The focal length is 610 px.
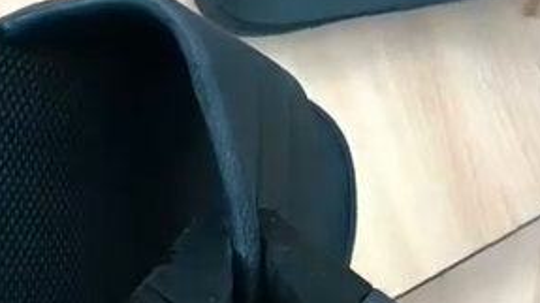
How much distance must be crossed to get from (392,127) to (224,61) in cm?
26.3

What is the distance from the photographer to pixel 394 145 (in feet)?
1.187

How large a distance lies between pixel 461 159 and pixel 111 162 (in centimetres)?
27.8

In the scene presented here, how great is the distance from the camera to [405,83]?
14.22 inches

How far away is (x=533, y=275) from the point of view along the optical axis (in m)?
0.448

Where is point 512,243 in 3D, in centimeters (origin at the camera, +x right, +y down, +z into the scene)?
(16.4, 6.3, 44.2)

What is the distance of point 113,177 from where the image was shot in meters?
0.139

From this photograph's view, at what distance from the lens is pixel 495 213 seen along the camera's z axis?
383 mm

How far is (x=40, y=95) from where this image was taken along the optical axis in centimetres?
13.3

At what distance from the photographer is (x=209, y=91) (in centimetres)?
9.9

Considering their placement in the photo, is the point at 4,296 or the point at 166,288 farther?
the point at 4,296

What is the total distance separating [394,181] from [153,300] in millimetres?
306

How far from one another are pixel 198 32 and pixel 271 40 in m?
0.236

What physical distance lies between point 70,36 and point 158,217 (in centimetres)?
4.5

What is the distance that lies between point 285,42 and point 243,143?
0.244 metres

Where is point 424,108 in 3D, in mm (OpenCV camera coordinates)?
(88, -25, 365)

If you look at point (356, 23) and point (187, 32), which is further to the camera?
point (356, 23)

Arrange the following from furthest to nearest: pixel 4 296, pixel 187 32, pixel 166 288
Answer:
1. pixel 4 296
2. pixel 187 32
3. pixel 166 288

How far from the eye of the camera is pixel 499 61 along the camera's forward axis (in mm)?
377

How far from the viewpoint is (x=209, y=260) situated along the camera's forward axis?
8.2 centimetres

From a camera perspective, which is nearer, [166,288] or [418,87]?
[166,288]

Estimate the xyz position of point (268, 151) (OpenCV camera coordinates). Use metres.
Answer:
(-0.001, 0.000, 0.117)

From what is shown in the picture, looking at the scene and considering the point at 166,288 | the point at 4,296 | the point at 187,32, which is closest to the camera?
the point at 166,288
